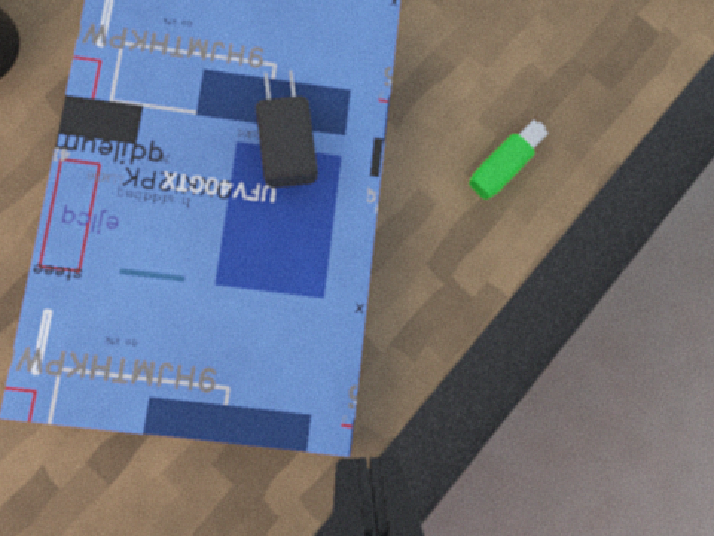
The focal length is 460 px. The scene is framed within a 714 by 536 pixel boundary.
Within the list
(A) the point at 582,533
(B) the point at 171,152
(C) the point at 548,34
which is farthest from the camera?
(A) the point at 582,533

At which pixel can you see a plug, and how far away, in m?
(506, 161), 0.272 m

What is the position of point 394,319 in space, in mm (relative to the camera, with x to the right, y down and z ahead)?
(21, 29, 266)

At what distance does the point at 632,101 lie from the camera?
0.30 m

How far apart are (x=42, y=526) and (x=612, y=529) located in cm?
59.6

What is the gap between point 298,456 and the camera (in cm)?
25.2

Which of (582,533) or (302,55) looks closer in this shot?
(302,55)

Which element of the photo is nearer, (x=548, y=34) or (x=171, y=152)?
(x=171, y=152)

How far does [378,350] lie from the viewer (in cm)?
26.3

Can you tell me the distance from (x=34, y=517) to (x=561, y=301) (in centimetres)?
97.9

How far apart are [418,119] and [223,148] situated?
118mm

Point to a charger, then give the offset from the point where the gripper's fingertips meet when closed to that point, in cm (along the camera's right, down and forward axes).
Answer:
(286, 140), offset (-3.7, -11.3, 10.2)

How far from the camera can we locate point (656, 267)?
36.58 inches

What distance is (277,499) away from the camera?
24.8cm

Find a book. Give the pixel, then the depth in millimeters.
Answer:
(197, 230), 234 millimeters

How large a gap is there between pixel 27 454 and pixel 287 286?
0.17 meters

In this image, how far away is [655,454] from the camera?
59.5 cm

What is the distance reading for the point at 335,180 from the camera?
24.5 cm

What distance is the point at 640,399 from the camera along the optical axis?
0.69 metres

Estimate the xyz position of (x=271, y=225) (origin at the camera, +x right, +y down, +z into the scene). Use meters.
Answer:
(-0.045, -0.022, 0.238)
